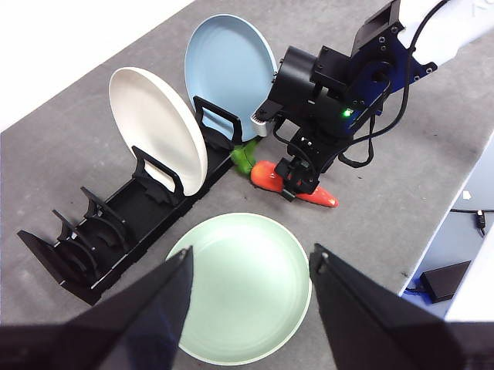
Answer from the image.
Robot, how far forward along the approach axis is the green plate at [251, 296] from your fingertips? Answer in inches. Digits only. 10.4
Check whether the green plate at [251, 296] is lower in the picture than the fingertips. yes
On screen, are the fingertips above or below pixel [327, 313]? above
